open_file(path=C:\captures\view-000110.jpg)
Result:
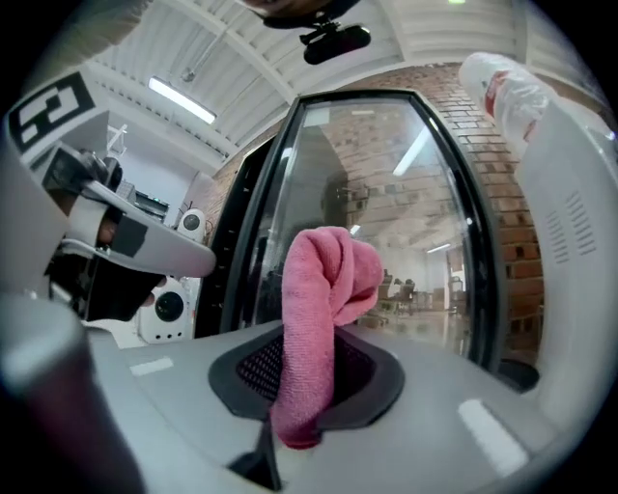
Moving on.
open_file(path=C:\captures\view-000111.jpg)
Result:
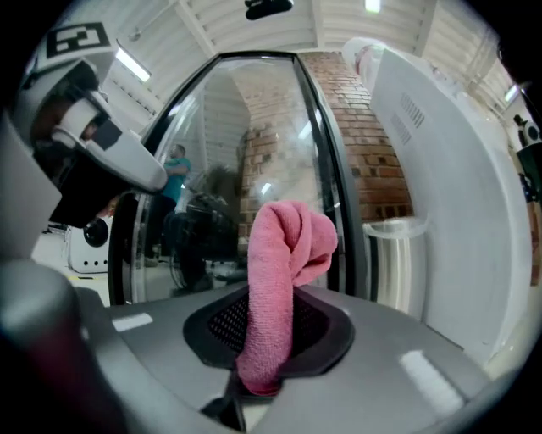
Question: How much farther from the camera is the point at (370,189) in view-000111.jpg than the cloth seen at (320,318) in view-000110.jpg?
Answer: 38.0 centimetres

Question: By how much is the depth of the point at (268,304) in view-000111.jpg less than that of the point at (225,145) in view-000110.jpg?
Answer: 216.8 centimetres

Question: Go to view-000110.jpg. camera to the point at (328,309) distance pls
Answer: 8.9 centimetres

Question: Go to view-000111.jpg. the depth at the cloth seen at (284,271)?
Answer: 8.6 centimetres

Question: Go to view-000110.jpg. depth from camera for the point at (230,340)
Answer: 6.1 centimetres

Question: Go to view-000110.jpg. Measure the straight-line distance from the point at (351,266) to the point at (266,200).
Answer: 18.6 centimetres

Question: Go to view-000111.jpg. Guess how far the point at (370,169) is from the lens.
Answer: 47.6 centimetres

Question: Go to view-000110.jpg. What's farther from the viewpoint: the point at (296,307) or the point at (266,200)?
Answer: The point at (266,200)

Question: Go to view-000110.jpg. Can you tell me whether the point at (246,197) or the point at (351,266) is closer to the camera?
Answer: The point at (351,266)

